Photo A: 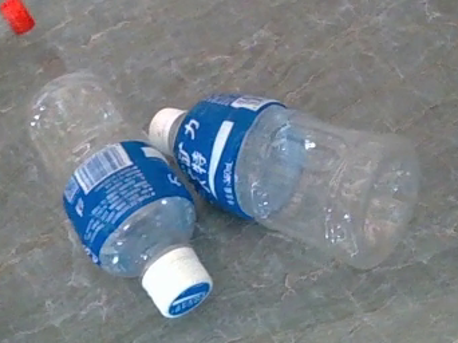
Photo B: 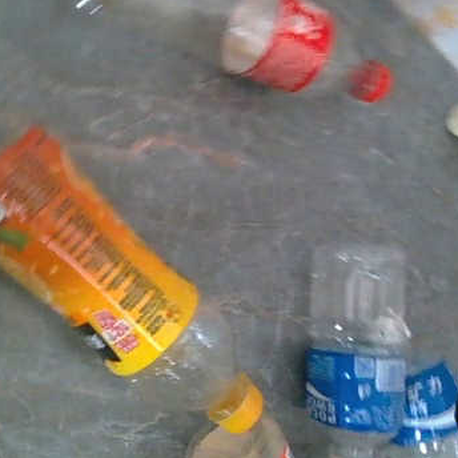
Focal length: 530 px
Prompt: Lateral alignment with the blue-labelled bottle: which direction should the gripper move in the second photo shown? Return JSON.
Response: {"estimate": "right"}

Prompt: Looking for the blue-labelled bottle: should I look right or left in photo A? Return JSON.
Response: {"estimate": "left"}

